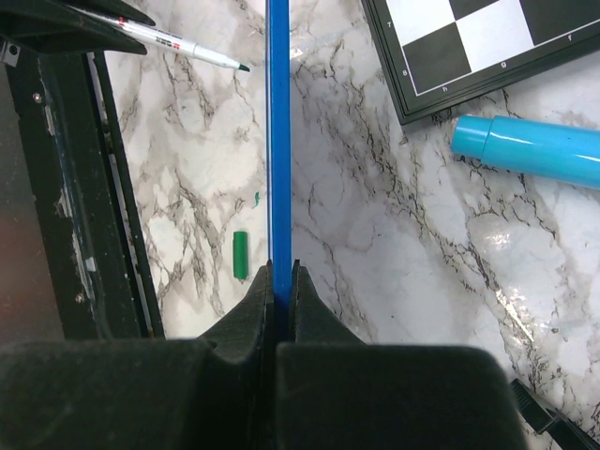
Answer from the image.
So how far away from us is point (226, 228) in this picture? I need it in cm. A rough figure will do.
34 centimetres

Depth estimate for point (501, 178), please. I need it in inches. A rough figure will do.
10 inches

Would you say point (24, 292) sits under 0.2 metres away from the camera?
no

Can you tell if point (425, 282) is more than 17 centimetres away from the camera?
yes

